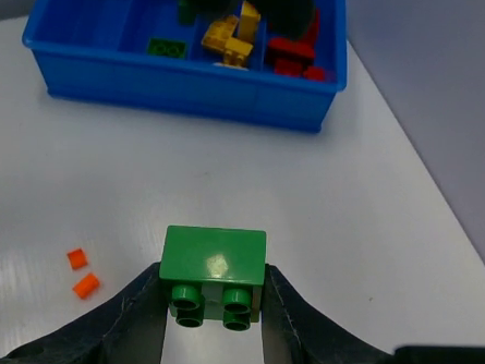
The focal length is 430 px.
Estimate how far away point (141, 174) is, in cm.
48.2
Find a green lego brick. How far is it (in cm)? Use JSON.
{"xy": [158, 46], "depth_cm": 52.8}
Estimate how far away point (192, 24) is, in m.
0.577
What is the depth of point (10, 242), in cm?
43.5
